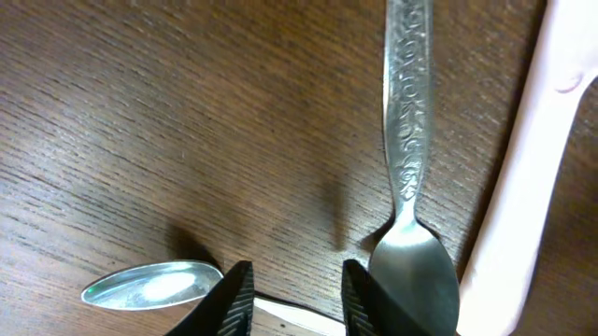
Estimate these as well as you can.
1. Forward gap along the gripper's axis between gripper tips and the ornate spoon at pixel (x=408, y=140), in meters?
0.006 m
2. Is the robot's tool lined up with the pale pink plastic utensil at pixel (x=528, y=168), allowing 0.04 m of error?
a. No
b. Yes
a
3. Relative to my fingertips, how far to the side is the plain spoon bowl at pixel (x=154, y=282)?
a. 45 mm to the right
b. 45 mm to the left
b
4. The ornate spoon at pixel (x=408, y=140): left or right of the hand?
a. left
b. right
b
